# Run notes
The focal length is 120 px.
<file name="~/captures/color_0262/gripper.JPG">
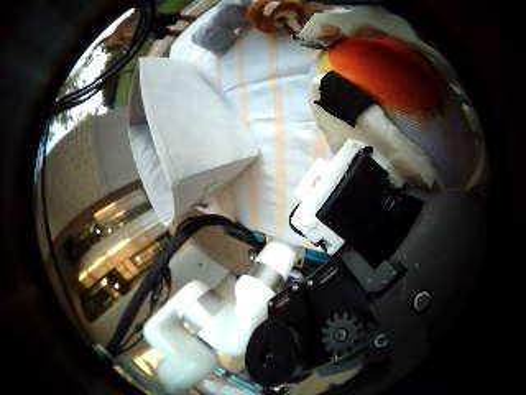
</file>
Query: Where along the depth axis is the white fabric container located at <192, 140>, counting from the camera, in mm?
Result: Roughly 126 mm
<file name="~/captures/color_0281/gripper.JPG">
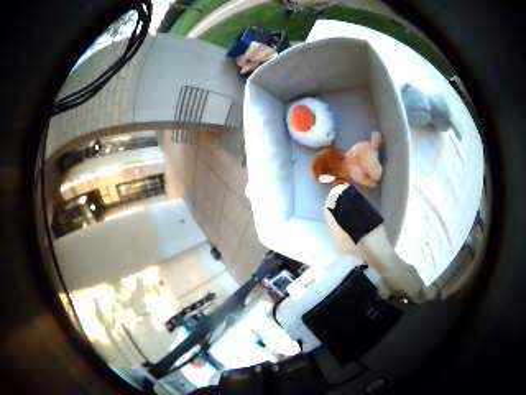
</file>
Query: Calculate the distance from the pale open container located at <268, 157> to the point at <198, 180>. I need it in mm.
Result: Roughly 2803 mm
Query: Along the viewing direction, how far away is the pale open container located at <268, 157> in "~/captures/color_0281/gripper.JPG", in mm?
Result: Roughly 252 mm
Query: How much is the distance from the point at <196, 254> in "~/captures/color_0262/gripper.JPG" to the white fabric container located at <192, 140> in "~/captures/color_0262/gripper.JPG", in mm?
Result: Roughly 4465 mm
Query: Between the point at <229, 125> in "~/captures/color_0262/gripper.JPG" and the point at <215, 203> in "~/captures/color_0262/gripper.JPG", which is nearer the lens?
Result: The point at <229, 125> in "~/captures/color_0262/gripper.JPG"
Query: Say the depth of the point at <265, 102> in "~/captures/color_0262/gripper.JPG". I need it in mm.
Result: Roughly 176 mm
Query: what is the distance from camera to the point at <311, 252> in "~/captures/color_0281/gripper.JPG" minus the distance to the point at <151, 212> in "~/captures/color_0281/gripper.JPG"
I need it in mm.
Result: Roughly -2919 mm
